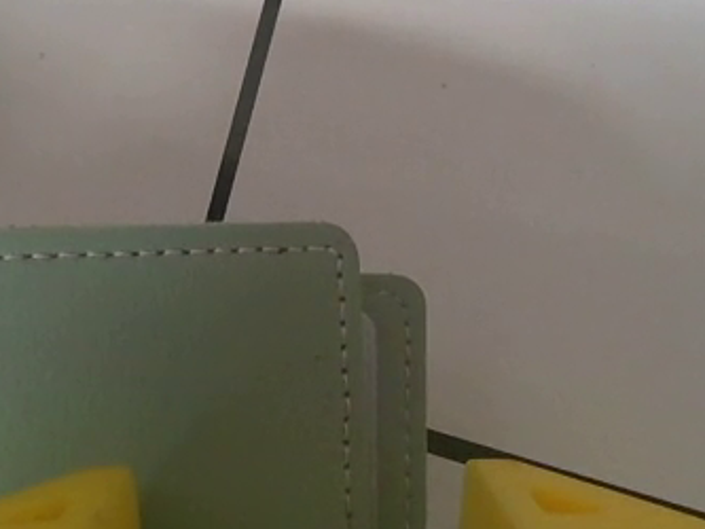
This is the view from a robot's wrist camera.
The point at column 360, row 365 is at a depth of 3.6 inches.
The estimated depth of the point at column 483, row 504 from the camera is 3.4 inches.
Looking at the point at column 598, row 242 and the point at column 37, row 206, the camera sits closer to the point at column 598, row 242.
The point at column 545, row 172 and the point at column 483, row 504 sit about 3.1 inches from each other.
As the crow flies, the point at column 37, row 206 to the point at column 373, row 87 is 3.1 inches.
